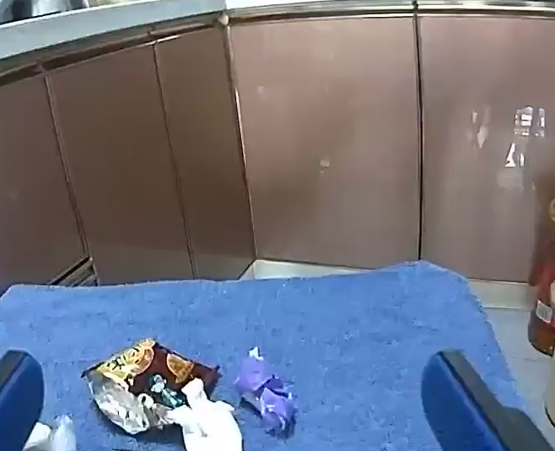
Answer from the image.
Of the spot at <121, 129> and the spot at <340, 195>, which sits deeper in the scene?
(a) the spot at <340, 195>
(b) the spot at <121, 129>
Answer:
(a) the spot at <340, 195>
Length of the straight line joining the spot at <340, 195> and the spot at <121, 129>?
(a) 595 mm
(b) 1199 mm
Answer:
(a) 595 mm
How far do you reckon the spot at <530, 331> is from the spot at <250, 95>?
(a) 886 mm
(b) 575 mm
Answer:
(a) 886 mm
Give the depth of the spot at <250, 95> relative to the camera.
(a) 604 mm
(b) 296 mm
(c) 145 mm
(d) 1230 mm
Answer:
(d) 1230 mm
